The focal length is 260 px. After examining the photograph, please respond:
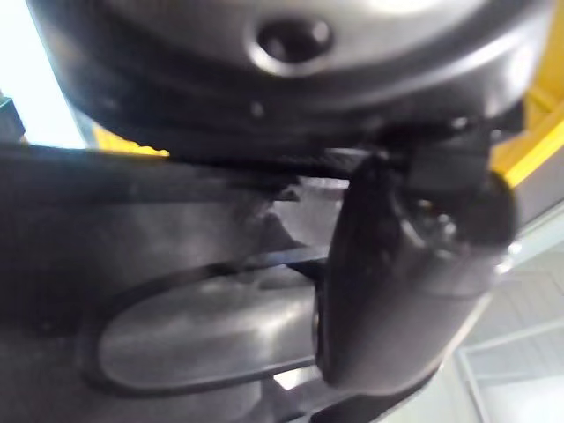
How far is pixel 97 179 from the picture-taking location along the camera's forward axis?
2.43 inches

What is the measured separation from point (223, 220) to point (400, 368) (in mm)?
65

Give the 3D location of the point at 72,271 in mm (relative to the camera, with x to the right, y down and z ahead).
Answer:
(-58, 12, 69)

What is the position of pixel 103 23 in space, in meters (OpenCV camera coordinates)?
(-0.031, -0.033, 0.042)

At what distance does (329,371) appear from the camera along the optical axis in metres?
0.081

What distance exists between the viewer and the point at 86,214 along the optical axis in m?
0.064

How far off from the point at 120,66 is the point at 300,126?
3.4 cm

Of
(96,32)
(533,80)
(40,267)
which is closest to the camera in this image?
(96,32)

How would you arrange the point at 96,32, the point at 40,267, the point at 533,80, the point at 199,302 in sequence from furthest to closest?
the point at 533,80, the point at 199,302, the point at 40,267, the point at 96,32

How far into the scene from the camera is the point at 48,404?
0.079 meters

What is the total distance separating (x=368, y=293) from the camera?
0.062 metres

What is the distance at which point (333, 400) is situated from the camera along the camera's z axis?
0.130 m

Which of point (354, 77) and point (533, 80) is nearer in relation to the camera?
point (354, 77)

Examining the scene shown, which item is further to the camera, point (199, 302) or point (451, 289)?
point (199, 302)

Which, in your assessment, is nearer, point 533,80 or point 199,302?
point 199,302

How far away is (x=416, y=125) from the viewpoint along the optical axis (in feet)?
0.165

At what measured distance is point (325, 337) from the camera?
0.260ft

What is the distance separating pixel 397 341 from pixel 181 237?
6.4 cm

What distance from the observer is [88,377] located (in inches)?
3.21

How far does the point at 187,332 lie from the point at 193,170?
0.184 ft

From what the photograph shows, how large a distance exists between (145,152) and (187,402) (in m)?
0.091

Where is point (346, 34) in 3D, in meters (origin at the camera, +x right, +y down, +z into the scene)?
(0.009, -0.031, 0.042)

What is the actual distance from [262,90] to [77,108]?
41mm
